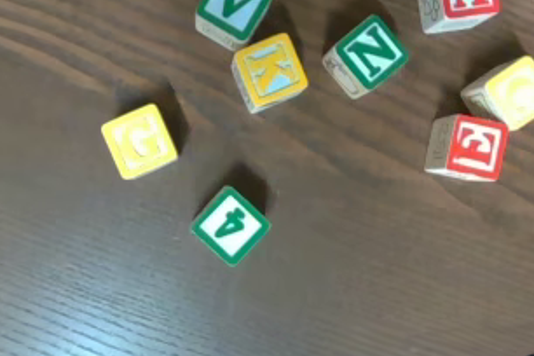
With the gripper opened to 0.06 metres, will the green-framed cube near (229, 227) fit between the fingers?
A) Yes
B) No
A
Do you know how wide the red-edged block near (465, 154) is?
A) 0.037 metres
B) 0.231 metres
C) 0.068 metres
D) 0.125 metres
A
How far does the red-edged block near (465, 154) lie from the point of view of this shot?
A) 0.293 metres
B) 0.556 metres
A
